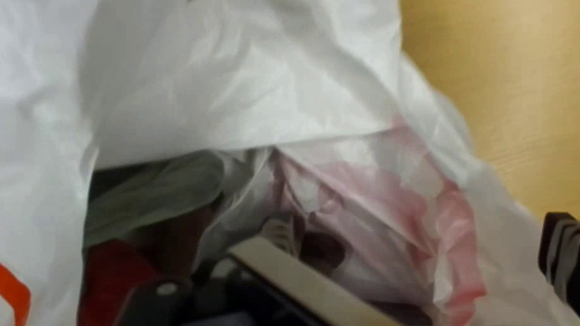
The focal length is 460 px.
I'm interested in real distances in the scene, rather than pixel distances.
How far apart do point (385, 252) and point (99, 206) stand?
173mm

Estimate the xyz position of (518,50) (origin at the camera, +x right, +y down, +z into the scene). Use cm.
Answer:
(15.6, -7.7, 30.5)

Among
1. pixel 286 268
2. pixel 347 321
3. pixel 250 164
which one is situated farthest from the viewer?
pixel 250 164

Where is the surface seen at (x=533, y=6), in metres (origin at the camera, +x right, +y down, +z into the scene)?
(0.162, -0.104, 0.296)

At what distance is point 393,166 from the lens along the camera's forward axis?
0.281m

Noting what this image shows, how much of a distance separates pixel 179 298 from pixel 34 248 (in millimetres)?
151

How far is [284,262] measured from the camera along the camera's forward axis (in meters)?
0.120

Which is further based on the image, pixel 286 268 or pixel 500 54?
pixel 500 54

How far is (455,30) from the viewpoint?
29.9cm

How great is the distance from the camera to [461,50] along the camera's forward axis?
304 millimetres

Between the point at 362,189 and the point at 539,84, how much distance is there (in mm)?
152

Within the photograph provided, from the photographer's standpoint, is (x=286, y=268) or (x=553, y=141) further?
(x=553, y=141)

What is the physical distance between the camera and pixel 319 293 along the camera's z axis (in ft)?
0.314

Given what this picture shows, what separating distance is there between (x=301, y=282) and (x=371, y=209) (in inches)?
7.50

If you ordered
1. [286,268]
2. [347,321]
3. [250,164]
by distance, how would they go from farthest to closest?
[250,164] → [286,268] → [347,321]

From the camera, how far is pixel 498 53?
1.000ft

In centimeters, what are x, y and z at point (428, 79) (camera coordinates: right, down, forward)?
(9.4, -5.7, 31.0)

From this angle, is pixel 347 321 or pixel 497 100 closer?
pixel 347 321

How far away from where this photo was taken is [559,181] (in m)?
0.340

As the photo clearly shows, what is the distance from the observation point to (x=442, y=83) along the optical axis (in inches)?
12.25

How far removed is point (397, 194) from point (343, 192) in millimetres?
33

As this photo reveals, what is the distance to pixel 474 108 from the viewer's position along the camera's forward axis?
31.8 cm

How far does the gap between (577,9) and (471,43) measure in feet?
0.248
